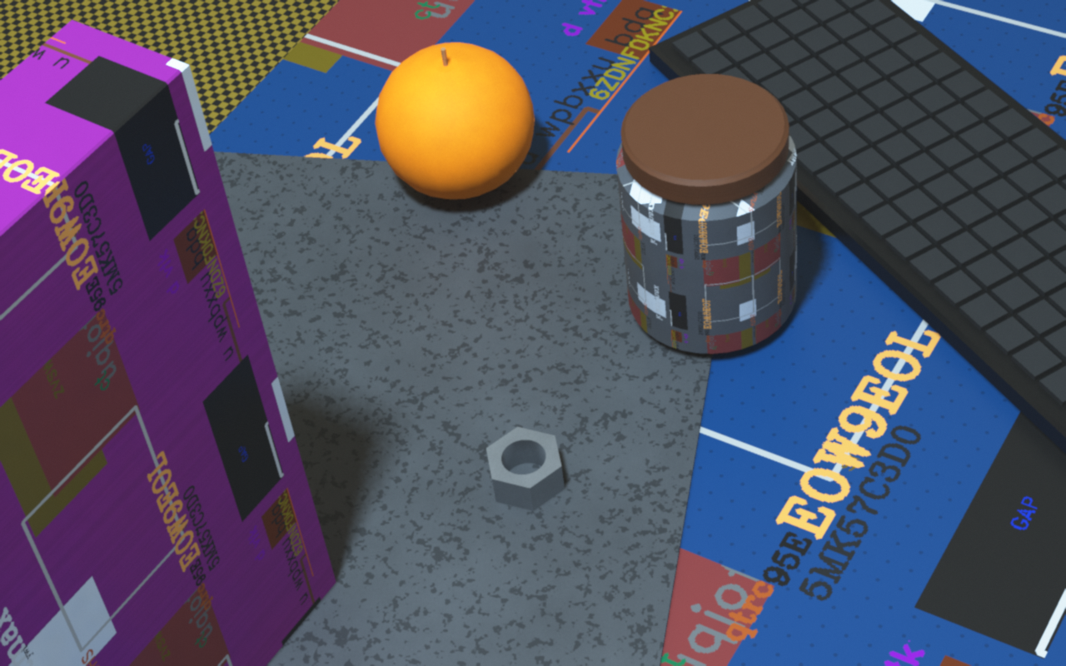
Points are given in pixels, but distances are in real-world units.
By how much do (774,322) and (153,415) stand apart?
34.3cm

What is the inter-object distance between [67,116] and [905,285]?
0.457 m

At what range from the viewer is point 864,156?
3.404 feet

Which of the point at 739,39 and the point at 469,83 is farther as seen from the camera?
the point at 739,39

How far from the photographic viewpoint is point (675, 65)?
1106 mm

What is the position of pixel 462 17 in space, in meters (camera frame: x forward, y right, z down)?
(1.174, -0.041, -0.183)

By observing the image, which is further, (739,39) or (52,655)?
(739,39)

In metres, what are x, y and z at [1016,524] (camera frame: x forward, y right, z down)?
(0.893, 0.213, 0.085)

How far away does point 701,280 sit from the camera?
3.058 ft

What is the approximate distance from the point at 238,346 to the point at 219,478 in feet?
0.187

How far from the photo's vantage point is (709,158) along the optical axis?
2.958ft

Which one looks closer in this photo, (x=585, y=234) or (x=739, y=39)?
(x=585, y=234)

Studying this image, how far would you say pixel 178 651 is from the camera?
813 millimetres

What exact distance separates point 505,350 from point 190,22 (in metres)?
1.529

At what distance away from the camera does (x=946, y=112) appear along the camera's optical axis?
1.054 meters

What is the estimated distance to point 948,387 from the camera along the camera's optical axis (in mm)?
950

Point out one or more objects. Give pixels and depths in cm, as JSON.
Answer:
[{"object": "nut", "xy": [520, 453], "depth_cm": 93.5}]

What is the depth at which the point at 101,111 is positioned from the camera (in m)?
0.672
